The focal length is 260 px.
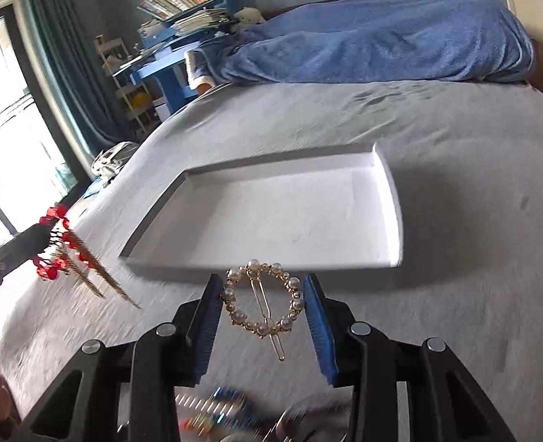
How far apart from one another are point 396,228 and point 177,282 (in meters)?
0.220

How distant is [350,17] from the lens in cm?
75.5

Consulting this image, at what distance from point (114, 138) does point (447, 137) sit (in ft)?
6.709

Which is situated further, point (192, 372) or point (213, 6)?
point (213, 6)

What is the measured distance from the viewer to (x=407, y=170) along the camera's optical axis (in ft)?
0.992

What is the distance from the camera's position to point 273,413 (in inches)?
5.52

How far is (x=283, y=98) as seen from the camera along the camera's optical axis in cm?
67.9

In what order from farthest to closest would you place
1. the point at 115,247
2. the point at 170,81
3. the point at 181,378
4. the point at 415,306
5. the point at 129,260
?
the point at 170,81 → the point at 115,247 → the point at 129,260 → the point at 415,306 → the point at 181,378

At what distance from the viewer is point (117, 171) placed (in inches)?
54.50

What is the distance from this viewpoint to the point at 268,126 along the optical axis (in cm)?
53.1

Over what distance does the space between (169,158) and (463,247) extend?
0.581 m

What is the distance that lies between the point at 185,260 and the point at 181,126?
535 mm

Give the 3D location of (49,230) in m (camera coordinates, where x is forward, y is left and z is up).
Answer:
(0.119, 0.142, -0.006)

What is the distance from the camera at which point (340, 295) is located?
0.657 feet

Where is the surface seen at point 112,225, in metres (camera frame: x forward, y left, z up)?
(0.394, 0.283, -0.008)

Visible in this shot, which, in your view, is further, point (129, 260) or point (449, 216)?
point (129, 260)

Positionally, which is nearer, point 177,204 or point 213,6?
point 177,204

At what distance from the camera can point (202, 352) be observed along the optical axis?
75mm

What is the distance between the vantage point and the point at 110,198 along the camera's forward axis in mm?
471

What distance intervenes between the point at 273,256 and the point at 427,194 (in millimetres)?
192

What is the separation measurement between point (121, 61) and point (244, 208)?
2.207 meters

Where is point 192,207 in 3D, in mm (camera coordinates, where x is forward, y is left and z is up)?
(364, 116, 20)

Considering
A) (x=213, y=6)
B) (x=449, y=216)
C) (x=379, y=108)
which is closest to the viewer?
(x=449, y=216)
